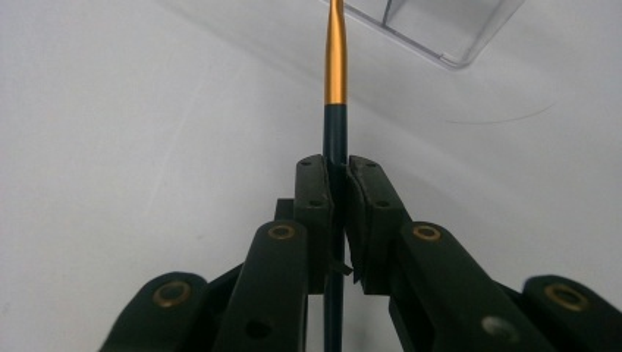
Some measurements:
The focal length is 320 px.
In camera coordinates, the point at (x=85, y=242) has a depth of 0.141 m.
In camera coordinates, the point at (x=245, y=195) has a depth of 0.141 m.
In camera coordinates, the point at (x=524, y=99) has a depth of 0.142 m.
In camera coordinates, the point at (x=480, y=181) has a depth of 0.137 m.
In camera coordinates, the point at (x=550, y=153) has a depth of 0.137 m.
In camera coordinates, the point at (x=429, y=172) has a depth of 0.139 m.
